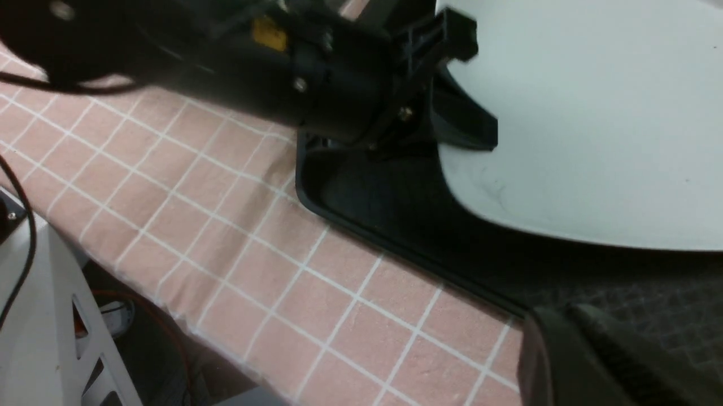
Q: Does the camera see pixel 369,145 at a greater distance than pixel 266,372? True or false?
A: False.
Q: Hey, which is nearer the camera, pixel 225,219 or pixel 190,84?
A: pixel 190,84
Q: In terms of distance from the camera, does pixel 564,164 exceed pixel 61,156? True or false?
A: False.
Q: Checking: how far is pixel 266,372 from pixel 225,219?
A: Close to 126 millimetres.
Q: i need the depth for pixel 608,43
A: Somewhere near 388 millimetres.
